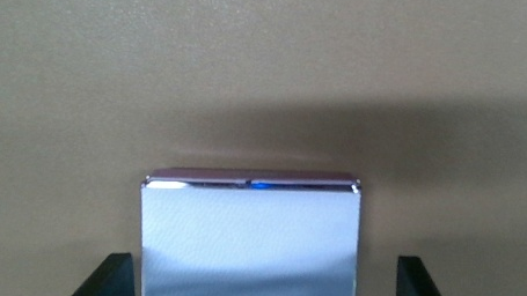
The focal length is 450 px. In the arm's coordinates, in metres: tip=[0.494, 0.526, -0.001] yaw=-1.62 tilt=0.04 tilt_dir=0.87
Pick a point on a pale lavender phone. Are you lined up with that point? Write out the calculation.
Pale lavender phone: pixel (250, 278)
Spot straight below the gripper: (269, 267)
Error right in the image ~ -0.006 m
Error up in the image ~ 0.002 m
Image right, in the arm's axes = (cos(yaw), sin(yaw)) = (cos(-1.62), sin(-1.62)) = (-0.049, -0.999)
Image up, in the arm's axes = (-sin(yaw), cos(yaw)) = (0.999, -0.049)
Move = error right * image right + error up * image up = -0.006 * (-0.049, -0.999) + 0.002 * (0.999, -0.049) = (0.002, 0.006) m
Goal = tip + move = (0.494, 0.526) + (0.002, 0.006) = (0.496, 0.532) m
Distance to move = sqrt(0.002**2 + 0.006**2) = 0.006 m
Lined up (within 0.02 m)? 0.006 < 0.02, so yes
